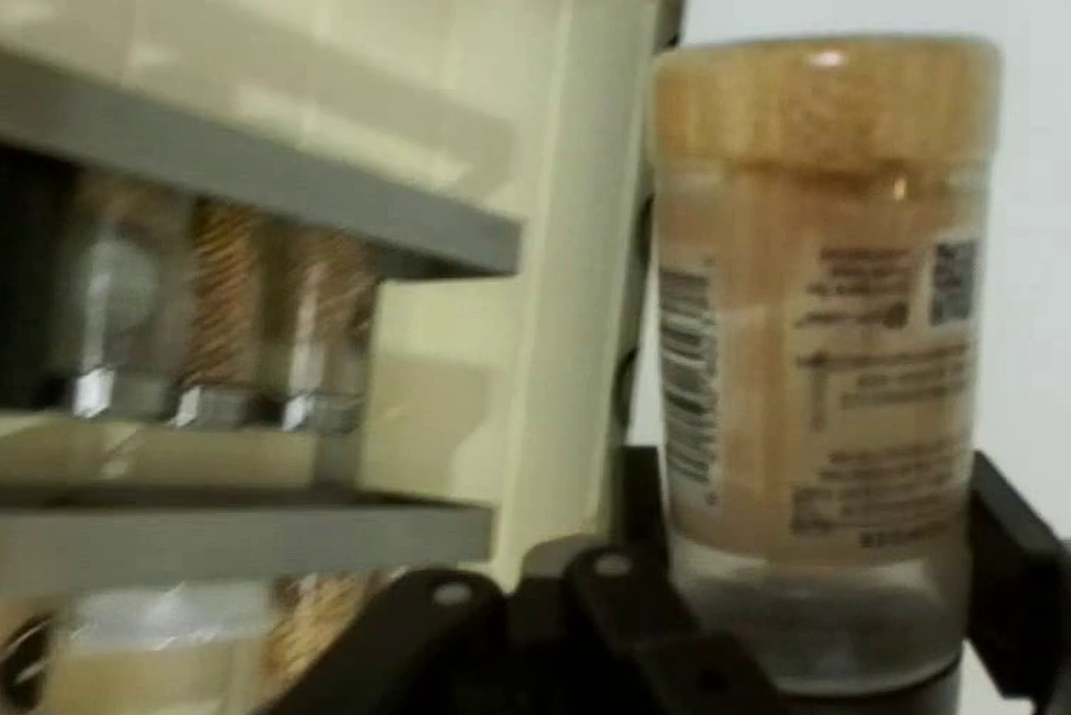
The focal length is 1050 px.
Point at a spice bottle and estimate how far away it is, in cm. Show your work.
Location: (831, 341)
Edge pixels: (811, 697), (827, 36)
Size in the image = √((827 - 811)² + (697 - 36)²) = 661 px
Actual size ≈ 8.1 cm
Distance from the camera = focal length · actual size / size in the image = 1050 · 8.1 / 661 = 12.9 cm
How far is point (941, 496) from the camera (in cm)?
13.4
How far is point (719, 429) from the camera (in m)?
0.13
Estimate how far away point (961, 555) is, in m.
0.14
